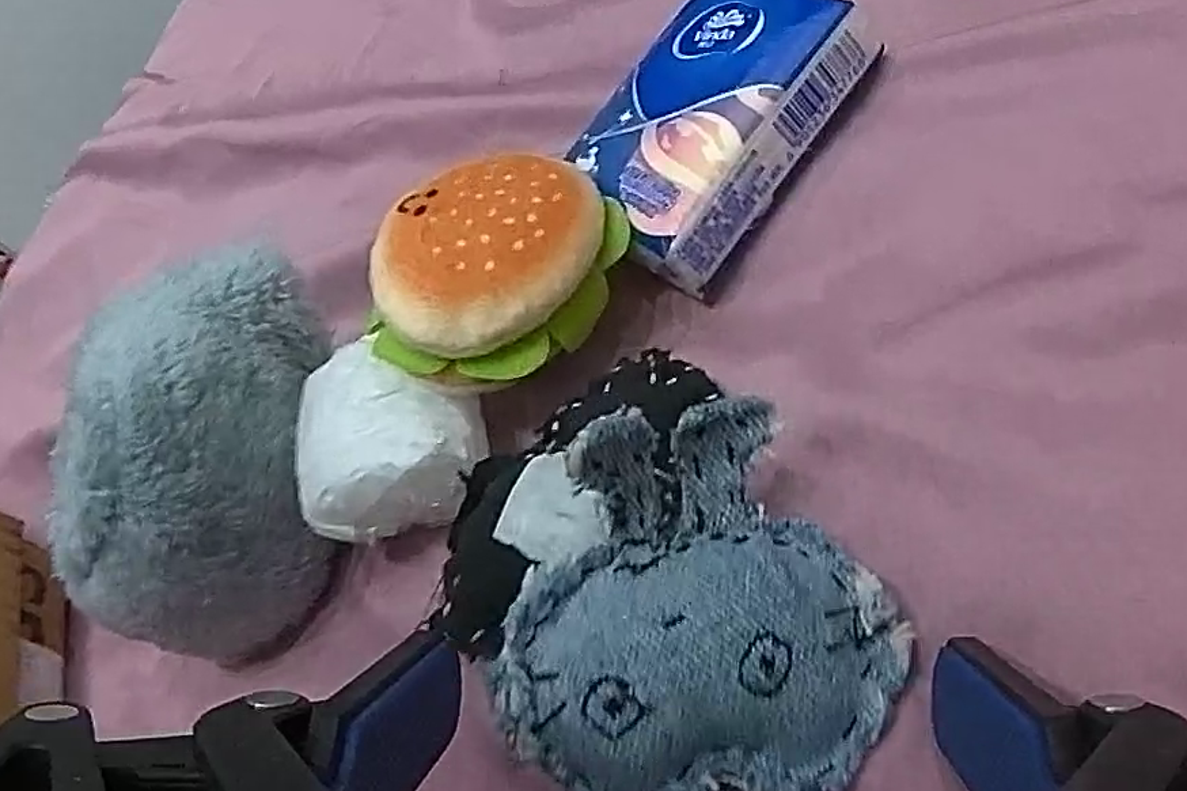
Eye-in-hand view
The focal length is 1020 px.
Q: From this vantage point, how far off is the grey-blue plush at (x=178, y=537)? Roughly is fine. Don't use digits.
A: nineteen centimetres
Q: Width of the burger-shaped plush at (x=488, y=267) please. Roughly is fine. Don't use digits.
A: five centimetres
